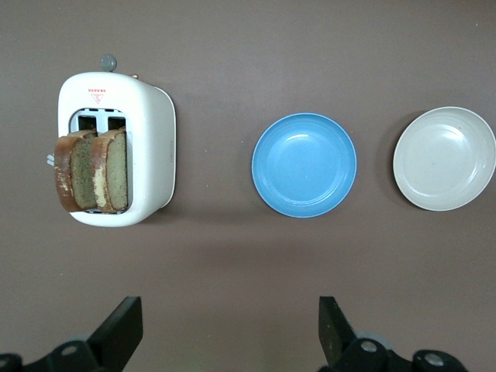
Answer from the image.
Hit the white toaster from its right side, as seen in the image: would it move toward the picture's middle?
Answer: no
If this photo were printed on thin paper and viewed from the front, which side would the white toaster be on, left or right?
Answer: left
